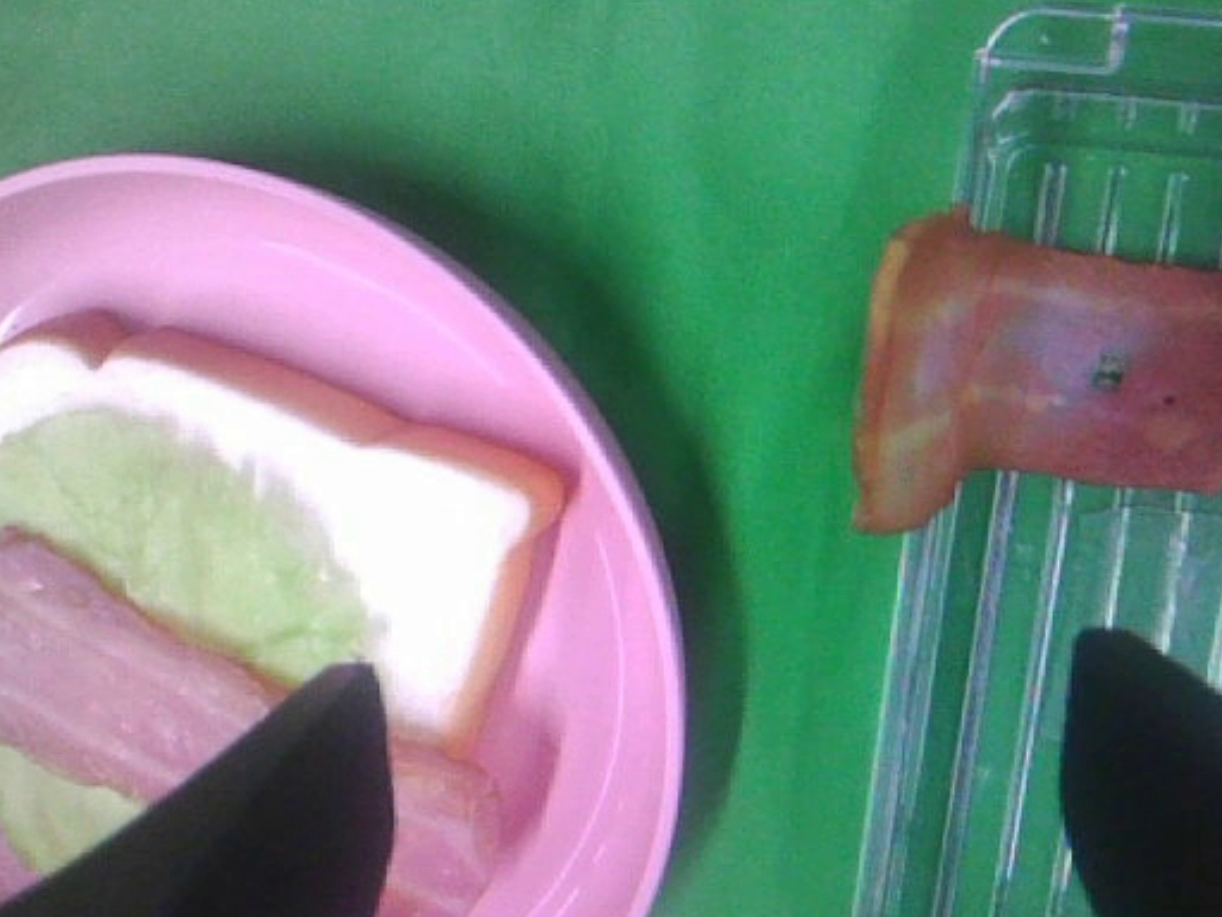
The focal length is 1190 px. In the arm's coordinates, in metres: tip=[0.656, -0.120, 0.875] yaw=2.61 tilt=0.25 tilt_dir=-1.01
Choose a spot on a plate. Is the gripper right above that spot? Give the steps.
Plate: pixel (239, 256)
Where the gripper would land: (829, 422)
Offset right in the image ≈ -0.126 m
Offset up in the image ≈ 0.030 m
Image right, in the arm's axes = (cos(yaw), sin(yaw)) = (cos(2.61), sin(2.61)) = (-0.862, 0.507)
Image up, in the arm's axes = (-sin(yaw), cos(yaw)) = (-0.507, -0.862)
Move = offset right * image right + offset up * image up = -0.126 * (-0.862, 0.507) + 0.030 * (-0.507, -0.862) = (0.093, -0.090) m
Goal = tip + move = (0.656, -0.120) + (0.093, -0.090) = (0.749, -0.210) m
Length of the move = sqrt(0.093^2 + (-0.090)^2) = 0.129 m
Lined up (within 0.02 m)? 0.129 >= 0.02, so no
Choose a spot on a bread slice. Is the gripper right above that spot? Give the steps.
Bread slice: pixel (430, 514)
Where the gripper would land: (829, 422)
Offset right in the image ≈ -0.076 m
Offset up in the image ≈ -0.017 m
Image right, in the arm's axes = (cos(yaw), sin(yaw)) = (cos(2.61), sin(2.61)) = (-0.862, 0.507)
Image up, in the arm's axes = (-sin(yaw), cos(yaw)) = (-0.507, -0.862)
Move = offset right * image right + offset up * image up = -0.076 * (-0.862, 0.507) + (-0.017) * (-0.507, -0.862) = (0.074, -0.024) m
Goal = tip + move = (0.656, -0.120) + (0.074, -0.024) = (0.730, -0.144) m
Length of the move = sqrt(0.074^2 + (-0.024)^2) = 0.078 m
Lined up (within 0.02 m)? 0.078 >= 0.02, so no
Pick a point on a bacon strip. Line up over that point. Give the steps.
Bacon strip: pixel (53, 669)
Where the gripper would land: (829, 422)
Offset right in the image ≈ -0.159 m
Offset up in the image ≈ -0.055 m
Image right, in the arm's axes = (cos(yaw), sin(yaw)) = (cos(2.61), sin(2.61)) = (-0.862, 0.507)
Image up, in the arm's axes = (-sin(yaw), cos(yaw)) = (-0.507, -0.862)
Move = offset right * image right + offset up * image up = -0.159 * (-0.862, 0.507) + (-0.055) * (-0.507, -0.862) = (0.165, -0.033) m
Goal = tip + move = (0.656, -0.120) + (0.165, -0.033) = (0.821, -0.153) m
Length of the move = sqrt(0.165^2 + (-0.033)^2) = 0.168 m
Lined up before the move (within 0.02 m)? 0.168 >= 0.02, so no
